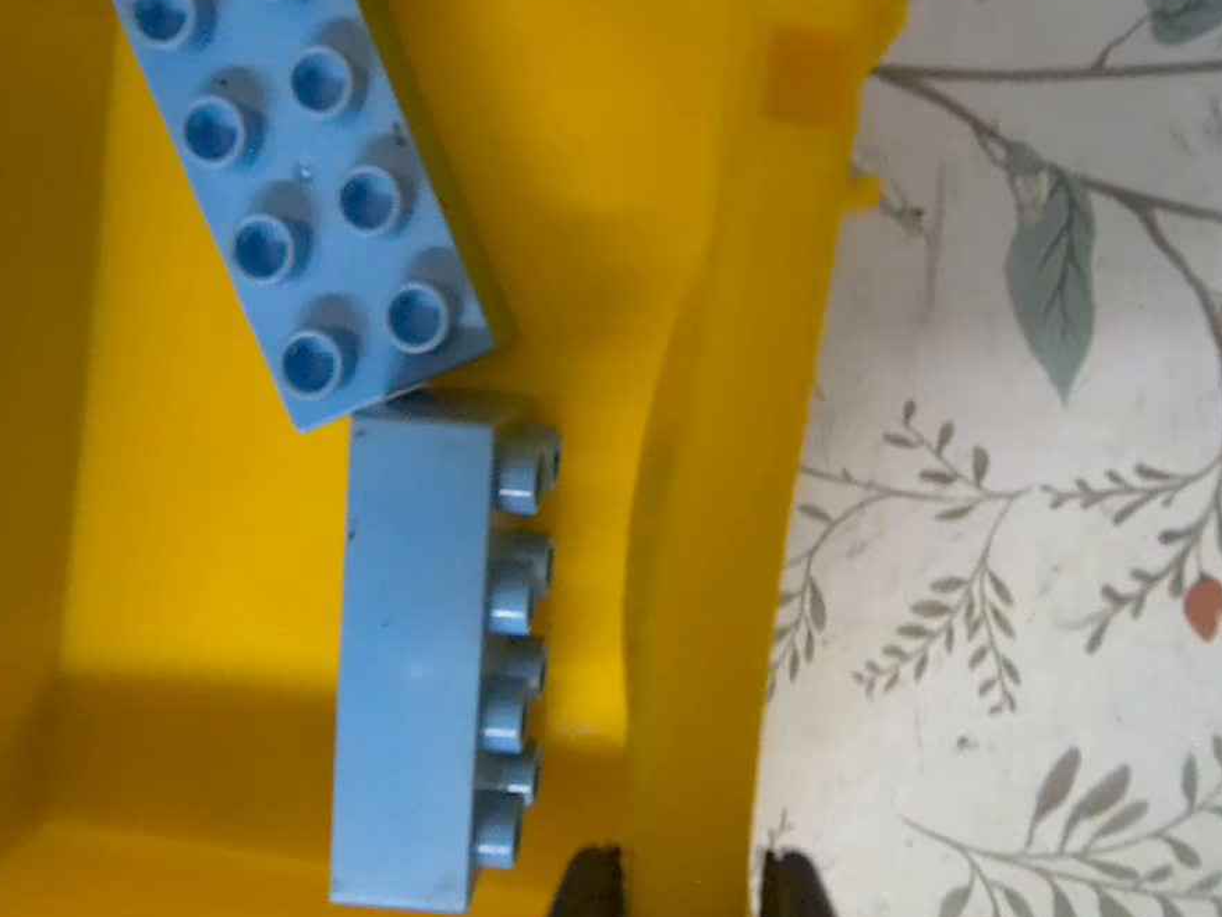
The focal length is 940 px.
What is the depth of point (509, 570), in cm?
12.9
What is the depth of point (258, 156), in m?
0.130
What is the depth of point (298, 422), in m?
0.133
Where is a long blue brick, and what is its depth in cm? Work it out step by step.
Pixel: (258, 27)
Opposite edges: (200, 211), (424, 116)
Apparent size = √((424 - 200)² + (211 - 116)²) = 243 px
Physical size ≈ 3.4 cm
Depth = focal length × physical size / apparent size = 940 × 3.4 / 243 = 13.2 cm
